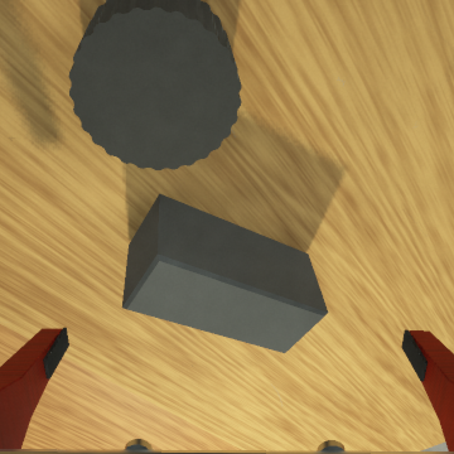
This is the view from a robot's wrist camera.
gripper lateral delta to the spot at column 42, row 309 (centimeters; count right as positive)	-8.1
the block fingertip range (centimeters)	1.9
approach-axis distance from the fingertips to the spot at column 319, row 238 (centimeters)	4.6
planar TCP move to the cap (centimeters; positive means right and up)	(-1.8, 7.6)
